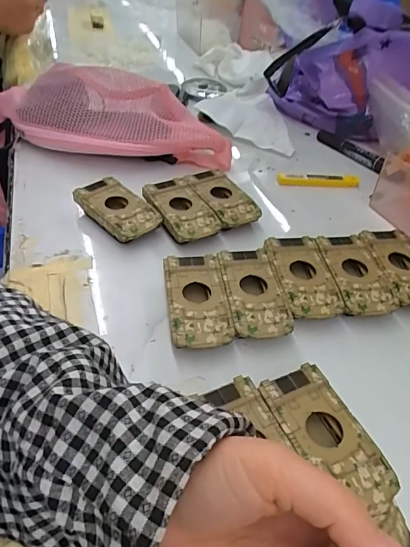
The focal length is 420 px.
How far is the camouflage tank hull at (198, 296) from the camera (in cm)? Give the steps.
Edge pixels: (198, 256), (198, 348)
Actual size across the line of sight ~ 7.9 cm
Size in pixels = 348 - 256 = 92 px
Distance from the camera = focal length * actual size / size in pixels = 420 * 7.9 / 92 = 36.1 cm
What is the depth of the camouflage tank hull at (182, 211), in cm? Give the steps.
Edge pixels: (163, 181), (203, 238)
Actual size across the line of sight ~ 7.4 cm
Size in pixels = sqrt((203 - 163)**2 + (238 - 181)**2) = 70 px
Distance from the camera = focal length * actual size / size in pixels = 420 * 7.4 / 70 = 44.4 cm
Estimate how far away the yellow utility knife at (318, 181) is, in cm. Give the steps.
Edge pixels: (277, 179), (359, 182)
Actual size across the line of sight ~ 10.4 cm
Size in pixels = sqrt((359 - 277)**2 + (182 - 179)**2) = 82 px
Distance from the camera = focal length * actual size / size in pixels = 420 * 10.4 / 82 = 53.3 cm
